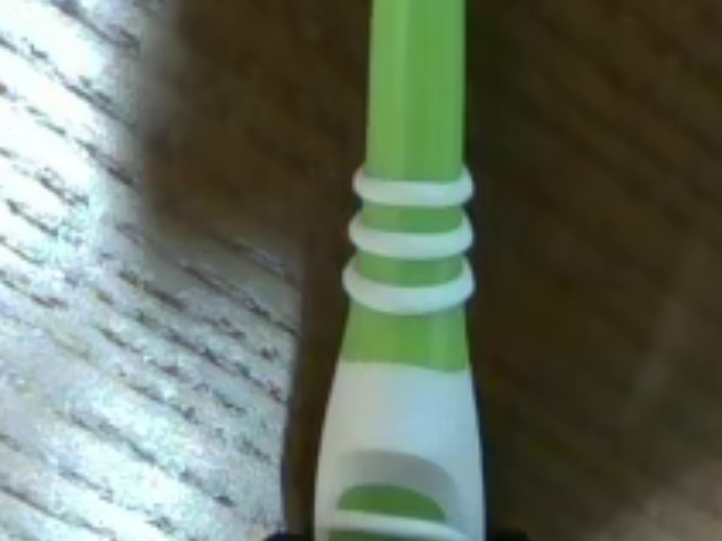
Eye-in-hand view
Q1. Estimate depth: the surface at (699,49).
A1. 7.9 cm

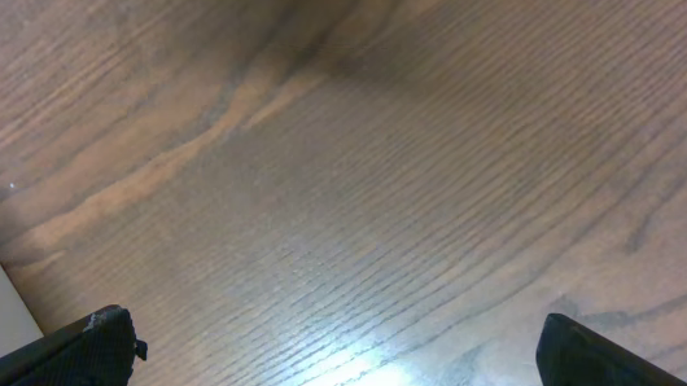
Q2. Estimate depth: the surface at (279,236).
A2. 25.0 cm

